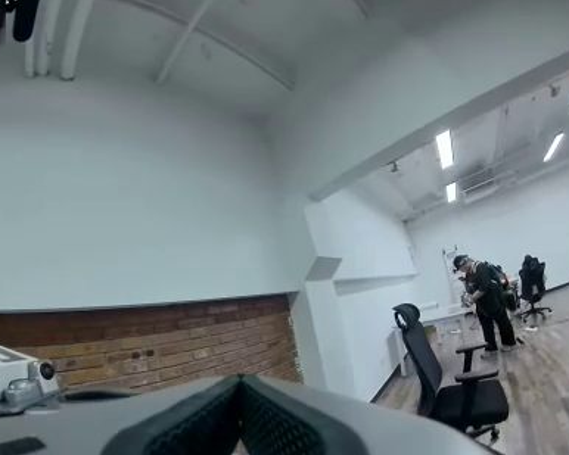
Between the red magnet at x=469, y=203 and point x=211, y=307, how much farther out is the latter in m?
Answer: I can't see the red magnet here.
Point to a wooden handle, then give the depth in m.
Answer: I can't spot any wooden handle.
Say the depth of the red brick wall at x=131, y=327. [m]
Answer: 0.83 meters
